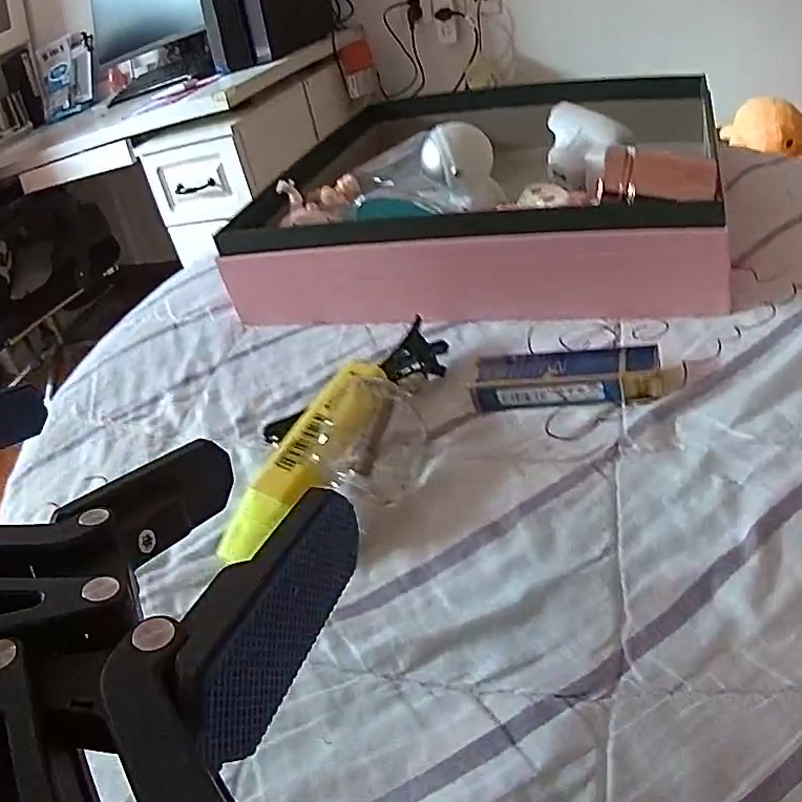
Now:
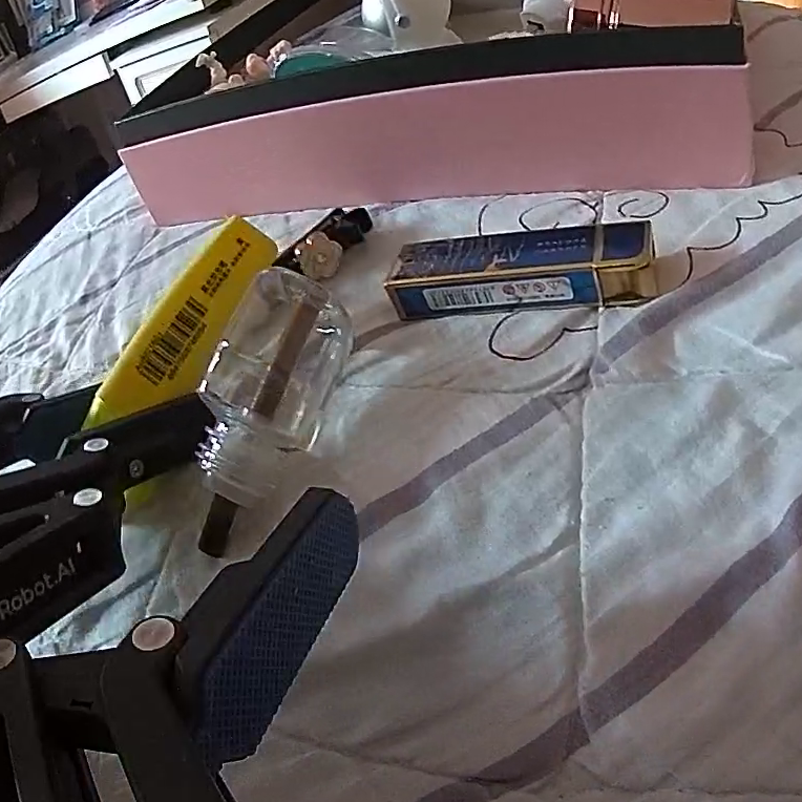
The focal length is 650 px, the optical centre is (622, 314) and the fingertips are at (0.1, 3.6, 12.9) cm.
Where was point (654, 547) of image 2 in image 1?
[667, 552]
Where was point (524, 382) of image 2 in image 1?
[574, 454]
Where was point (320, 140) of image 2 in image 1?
[395, 270]
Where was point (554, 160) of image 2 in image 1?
[583, 295]
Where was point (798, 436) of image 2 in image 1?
[758, 484]
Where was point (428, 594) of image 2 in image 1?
[520, 587]
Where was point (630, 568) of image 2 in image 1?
[652, 565]
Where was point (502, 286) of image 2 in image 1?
[554, 389]
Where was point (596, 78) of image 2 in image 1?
[616, 237]
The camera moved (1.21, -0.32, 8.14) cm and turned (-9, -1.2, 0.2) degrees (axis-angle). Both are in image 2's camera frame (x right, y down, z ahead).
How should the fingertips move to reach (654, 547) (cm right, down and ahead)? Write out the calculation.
Same point in image 1: (667, 552)
Lens distortion: small
With the camera's turn undone = (667, 552) rotated by (9, 1.2, -0.2) degrees = (679, 442)
Disparity in y = 442 - 547 = -105 px
Pixels from centre = 442 - 314 = 128 px
Depth = (focal length * move down - pixels from centre * move ahead) / disparity = (650 * (-0.32) - 128 * 8.14) / (-105) = (-208 - 1041.92) / (-105) = -1249.92 / (-105) = 11.9 cm
Right of the camera: about 0.6 cm
Down from the camera: about 4.5 cm
Offset = (right, down, depth) - fingertips = (0.6, 4.5, 11.9) - (0.1, 3.6, 12.9) = (0.5, 0.9, -1.0) cm
If I closed now, would that point be between the fingertips? yes
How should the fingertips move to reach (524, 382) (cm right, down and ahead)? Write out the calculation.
Same point in image 1: (574, 454)
Lens distortion: small
With the camera's turn undone = (574, 454) rotated by (9, 1.2, -0.2) degrees = (589, 350)
Disparity in x = 589 - 524 = 65 px
Pixels from centre = 589 - 622 = -33 px
Depth = (focal length * move right - pixels from centre * move ahead) / disparity = (650 * 1.21 - (-33) * 8.14) / 65 = (786.5 - (-268.62)) / 65 = 1055.12 / 65 = 16.2 cm
Right of the camera = (x - centre x) * depth / focal length = (524 - 622) * 16.2 / 650 = -2.4 cm
Down from the camera = (y - centre y) * depth / focal length = (382 - 314) * 16.2 / 650 = 1.7 cm
Offset = (right, down, depth) - fingertips = (-2.4, 1.7, 16.2) - (0.1, 3.6, 12.9) = (-2.5, -1.9, 3.3) cm
If I closed now, would that point be between the fingertips? no
